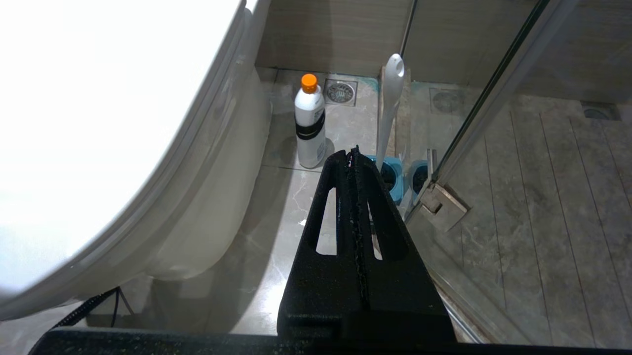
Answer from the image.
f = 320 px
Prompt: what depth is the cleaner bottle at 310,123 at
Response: 67.9 centimeters from the camera.

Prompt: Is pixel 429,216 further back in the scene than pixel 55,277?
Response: yes

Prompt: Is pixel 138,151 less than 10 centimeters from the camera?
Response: no

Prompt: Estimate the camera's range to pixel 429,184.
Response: About 43.7 centimeters.

